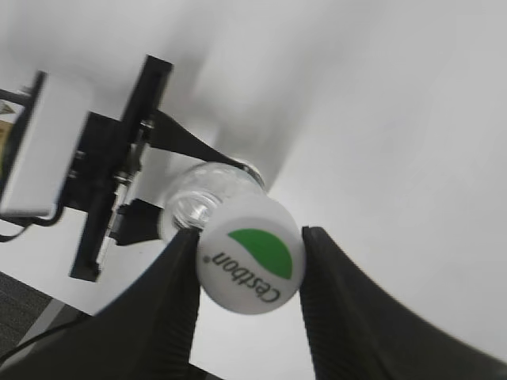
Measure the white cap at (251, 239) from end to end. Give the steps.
Real size ≈ 3.4 cm
Edge pixels: (251, 195), (251, 313)
Size in the image = 313 − 195 = 118 px
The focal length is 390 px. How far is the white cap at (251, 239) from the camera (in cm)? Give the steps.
Depth = focal length × real size / size in the image = 390 × 3.4 / 118 = 11.2 cm
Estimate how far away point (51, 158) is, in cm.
18.1
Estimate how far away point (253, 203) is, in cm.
11.4
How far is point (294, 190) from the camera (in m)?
0.343
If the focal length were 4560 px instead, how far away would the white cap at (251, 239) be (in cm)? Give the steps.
Depth = focal length × real size / size in the image = 4560 × 3.4 / 118 = 131.4 cm
